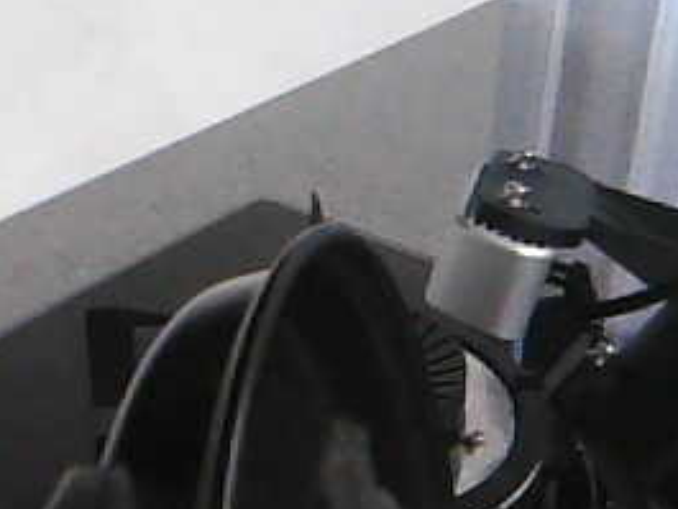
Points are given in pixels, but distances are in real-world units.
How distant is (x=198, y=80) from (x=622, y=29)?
43.4 cm

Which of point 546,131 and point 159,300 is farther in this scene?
point 546,131

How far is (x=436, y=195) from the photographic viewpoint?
0.79 m

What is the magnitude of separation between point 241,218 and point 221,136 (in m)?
0.13

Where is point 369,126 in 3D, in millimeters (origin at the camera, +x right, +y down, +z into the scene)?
(21, -90, 893)

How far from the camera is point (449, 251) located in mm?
295

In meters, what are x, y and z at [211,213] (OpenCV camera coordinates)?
(-0.078, -0.025, 0.764)

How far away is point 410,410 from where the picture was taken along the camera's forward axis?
264 millimetres

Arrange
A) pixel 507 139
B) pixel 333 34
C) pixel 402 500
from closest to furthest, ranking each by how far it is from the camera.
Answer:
pixel 402 500 < pixel 507 139 < pixel 333 34

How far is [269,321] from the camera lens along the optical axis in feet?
0.55

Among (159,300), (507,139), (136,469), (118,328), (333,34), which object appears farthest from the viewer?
(333,34)

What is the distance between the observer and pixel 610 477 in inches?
12.05

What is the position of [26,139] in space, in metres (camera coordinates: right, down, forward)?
(-0.181, -0.067, 0.719)

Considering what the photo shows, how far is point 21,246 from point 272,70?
25.4 cm

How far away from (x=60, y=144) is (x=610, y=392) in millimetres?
497

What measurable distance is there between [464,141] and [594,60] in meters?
0.21

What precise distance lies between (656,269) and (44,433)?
0.34m

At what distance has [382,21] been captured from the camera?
0.98 m

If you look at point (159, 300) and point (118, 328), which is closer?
point (118, 328)

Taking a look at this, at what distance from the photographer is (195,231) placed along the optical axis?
2.419 ft

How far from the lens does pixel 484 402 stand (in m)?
0.55

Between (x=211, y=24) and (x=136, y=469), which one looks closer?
(x=136, y=469)

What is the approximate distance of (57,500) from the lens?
113 mm
